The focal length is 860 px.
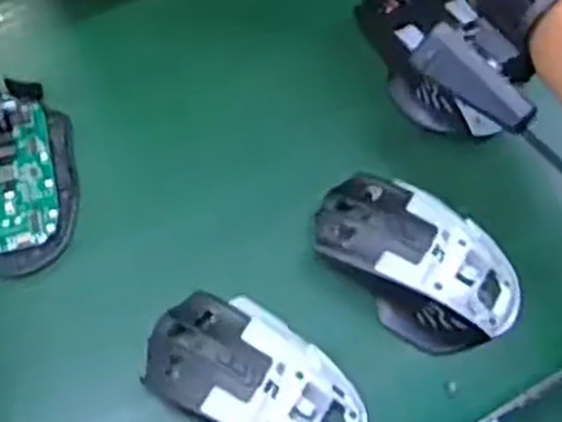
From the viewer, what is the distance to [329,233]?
48.2cm

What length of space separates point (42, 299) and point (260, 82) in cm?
21.1

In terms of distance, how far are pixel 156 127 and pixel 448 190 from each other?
20.8cm

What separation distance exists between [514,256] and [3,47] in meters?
0.369

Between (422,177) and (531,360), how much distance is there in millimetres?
138

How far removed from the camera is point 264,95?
2.014ft

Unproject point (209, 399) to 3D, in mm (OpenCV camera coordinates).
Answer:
(-35, 90, 430)

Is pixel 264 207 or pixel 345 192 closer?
pixel 345 192

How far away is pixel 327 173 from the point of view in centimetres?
62.2

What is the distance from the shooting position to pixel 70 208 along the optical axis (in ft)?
1.615

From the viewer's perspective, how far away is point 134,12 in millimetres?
589

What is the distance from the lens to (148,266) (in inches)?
23.88

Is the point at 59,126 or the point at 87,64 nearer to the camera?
the point at 59,126

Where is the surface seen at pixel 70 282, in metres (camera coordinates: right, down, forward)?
(-0.143, 0.048, 0.593)

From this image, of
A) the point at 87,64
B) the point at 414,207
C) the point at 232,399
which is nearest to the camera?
the point at 232,399

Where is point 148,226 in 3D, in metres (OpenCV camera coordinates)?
(-0.093, 0.011, 0.609)

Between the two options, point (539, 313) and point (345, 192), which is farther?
point (539, 313)

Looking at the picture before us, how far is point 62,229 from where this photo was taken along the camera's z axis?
1.586 feet

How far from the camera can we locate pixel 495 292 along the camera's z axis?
49.2cm

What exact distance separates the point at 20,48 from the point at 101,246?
146 mm

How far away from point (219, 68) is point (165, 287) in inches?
6.25

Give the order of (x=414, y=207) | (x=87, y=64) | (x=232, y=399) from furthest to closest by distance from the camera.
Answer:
(x=87, y=64) > (x=414, y=207) > (x=232, y=399)

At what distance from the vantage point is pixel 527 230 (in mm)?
589
